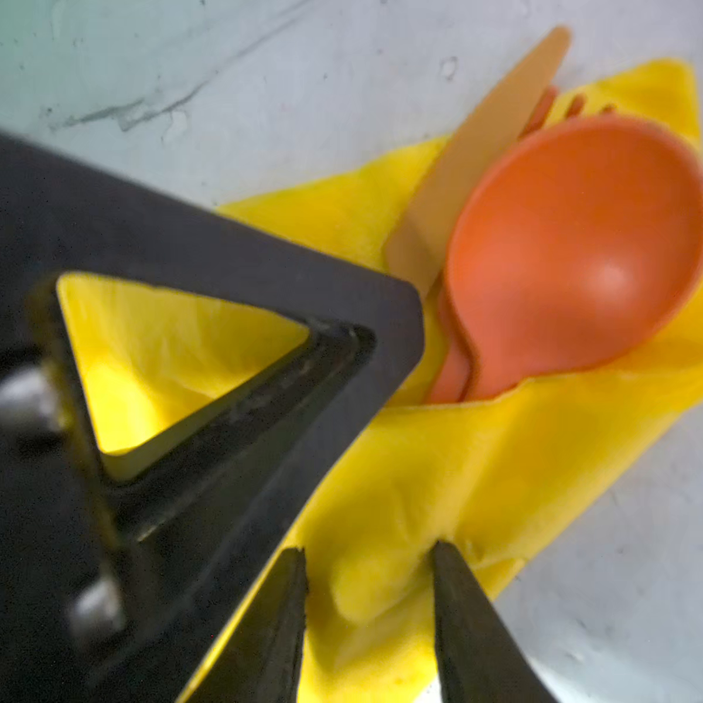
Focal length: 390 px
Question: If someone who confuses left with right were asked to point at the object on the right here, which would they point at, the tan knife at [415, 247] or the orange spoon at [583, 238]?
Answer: The tan knife

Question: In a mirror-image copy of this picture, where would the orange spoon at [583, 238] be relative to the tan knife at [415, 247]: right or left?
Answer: Left

